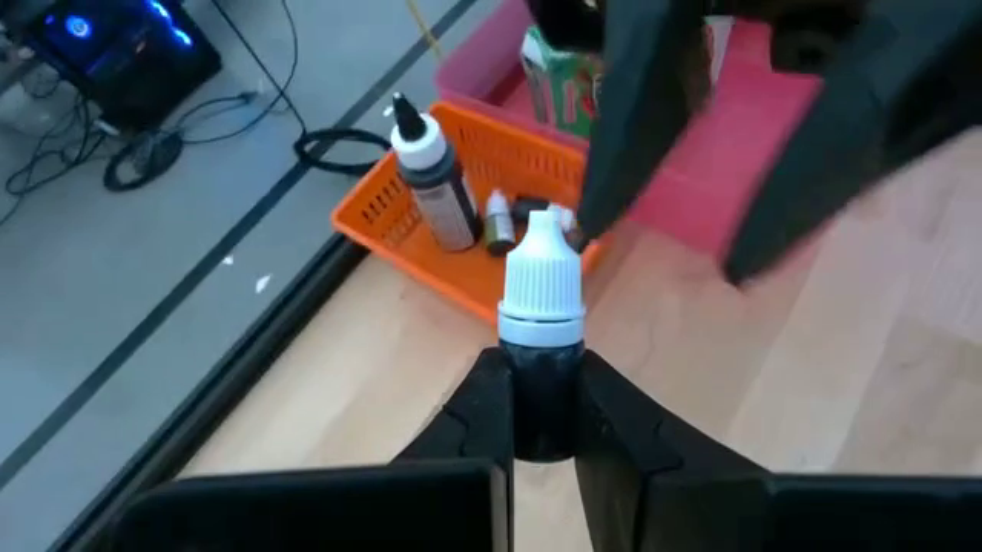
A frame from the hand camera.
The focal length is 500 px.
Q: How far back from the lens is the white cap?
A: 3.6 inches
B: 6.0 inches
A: A: 3.6 inches
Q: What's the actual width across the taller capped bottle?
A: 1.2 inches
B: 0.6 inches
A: A: 1.2 inches
